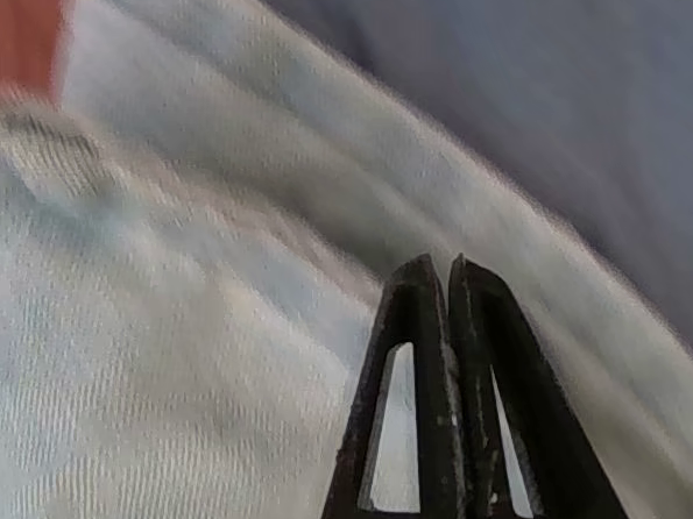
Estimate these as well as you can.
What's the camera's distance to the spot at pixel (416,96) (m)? ~0.162 meters
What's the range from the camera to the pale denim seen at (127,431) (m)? ~0.142 meters
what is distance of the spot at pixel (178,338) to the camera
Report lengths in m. ~0.144 meters
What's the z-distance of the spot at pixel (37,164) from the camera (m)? ~0.138 meters
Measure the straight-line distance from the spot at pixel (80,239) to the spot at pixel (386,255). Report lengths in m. ~0.058 meters
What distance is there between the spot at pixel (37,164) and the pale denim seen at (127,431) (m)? ~0.052 meters
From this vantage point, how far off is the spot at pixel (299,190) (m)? ~0.152 meters
